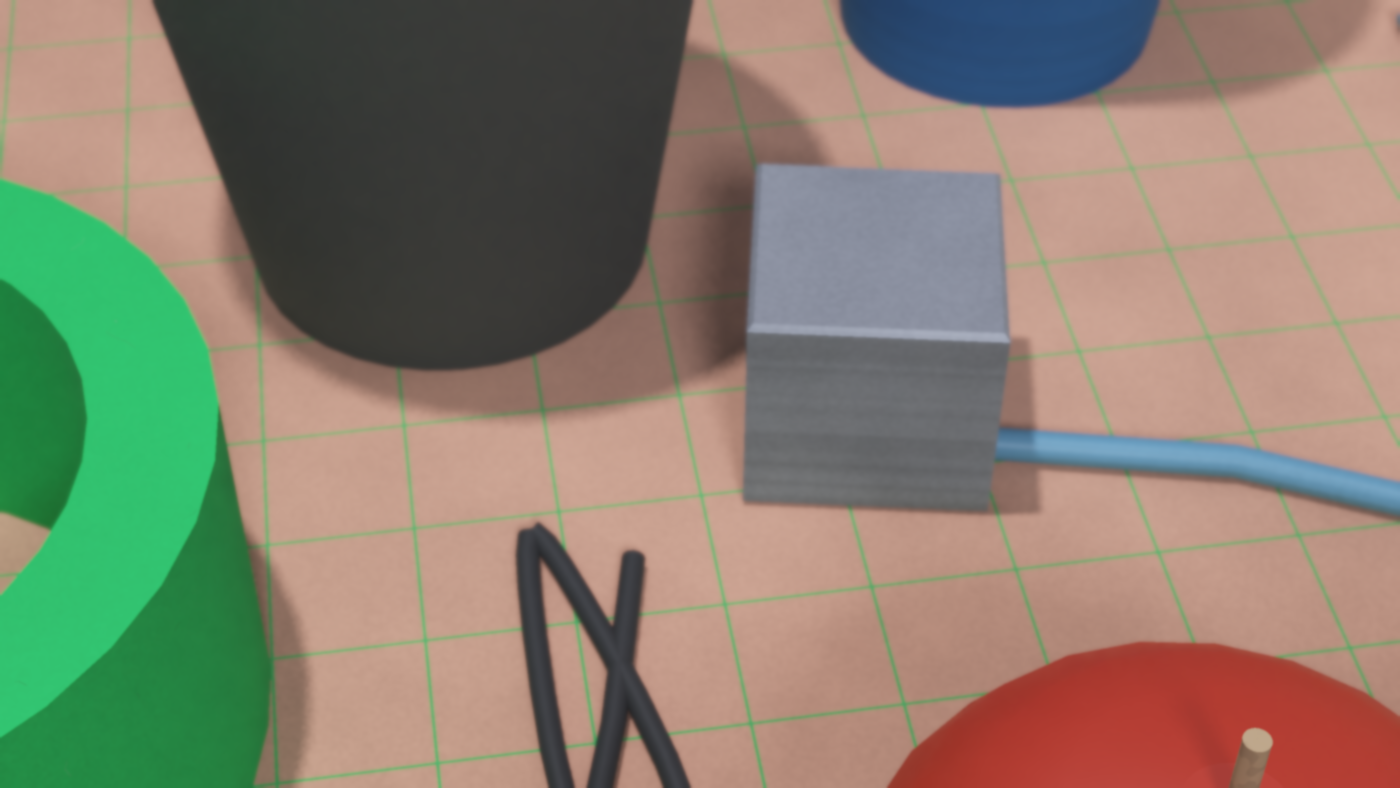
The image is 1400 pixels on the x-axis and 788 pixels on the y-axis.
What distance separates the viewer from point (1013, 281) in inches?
13.85

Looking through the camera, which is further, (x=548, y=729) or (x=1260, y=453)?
(x=1260, y=453)

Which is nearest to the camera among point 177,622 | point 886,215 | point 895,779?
point 895,779

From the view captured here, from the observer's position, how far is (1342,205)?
0.365m

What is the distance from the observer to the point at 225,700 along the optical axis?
0.271 meters

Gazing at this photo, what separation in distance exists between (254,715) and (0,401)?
0.177 feet

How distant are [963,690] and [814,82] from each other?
4.98 inches

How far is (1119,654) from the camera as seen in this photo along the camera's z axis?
0.228m

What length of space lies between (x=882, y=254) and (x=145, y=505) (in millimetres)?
103

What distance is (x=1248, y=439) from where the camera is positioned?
0.329 metres

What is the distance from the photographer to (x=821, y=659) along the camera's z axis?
301 millimetres

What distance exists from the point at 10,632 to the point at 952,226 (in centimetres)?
13.3

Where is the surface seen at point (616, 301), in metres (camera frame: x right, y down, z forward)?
(-0.012, -0.014, 0.347)

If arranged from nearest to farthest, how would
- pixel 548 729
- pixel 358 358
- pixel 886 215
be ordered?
pixel 548 729 → pixel 886 215 → pixel 358 358

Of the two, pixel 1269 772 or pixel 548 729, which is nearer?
pixel 1269 772

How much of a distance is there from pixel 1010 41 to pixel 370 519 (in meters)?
0.129

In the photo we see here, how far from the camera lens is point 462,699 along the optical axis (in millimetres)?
296

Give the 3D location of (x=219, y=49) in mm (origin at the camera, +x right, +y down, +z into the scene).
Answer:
(-61, -43, 296)

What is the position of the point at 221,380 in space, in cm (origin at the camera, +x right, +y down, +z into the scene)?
(-6.8, -0.2, 33.6)

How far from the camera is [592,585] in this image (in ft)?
1.014

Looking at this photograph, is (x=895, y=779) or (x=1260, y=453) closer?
(x=895, y=779)

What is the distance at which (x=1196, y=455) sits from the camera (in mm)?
321

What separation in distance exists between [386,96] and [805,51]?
0.117 meters
